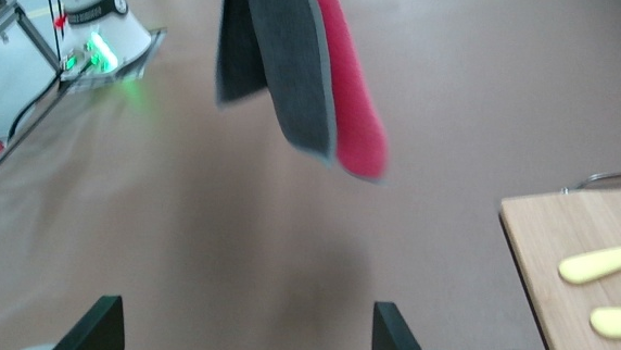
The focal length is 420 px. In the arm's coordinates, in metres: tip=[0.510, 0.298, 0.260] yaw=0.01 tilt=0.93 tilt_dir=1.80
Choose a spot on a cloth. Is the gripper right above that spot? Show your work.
Cloth: at (287, 44)
Spot straight below the gripper: below the image
Offset right in the image ~ 0.021 m
Offset up in the image ~ 0.191 m
Image right, in the arm's axes = (cos(yaw), sin(yaw)) = (cos(0.01), sin(0.01)) = (1.000, 0.010)
Image up, in the arm's axes = (-sin(yaw), cos(yaw)) = (-0.010, 1.000)
Move = offset right * image right + offset up * image up = 0.021 * (1.000, 0.010) + 0.191 * (-0.010, 1.000) = (0.019, 0.191) m
Goal = tip + move = (0.510, 0.298) + (0.019, 0.191) = (0.529, 0.489) m
Distance to move = sqrt(0.019**2 + 0.191**2) = 0.192 m
Lined up (within 0.02 m)? 0.192 >= 0.02, so no
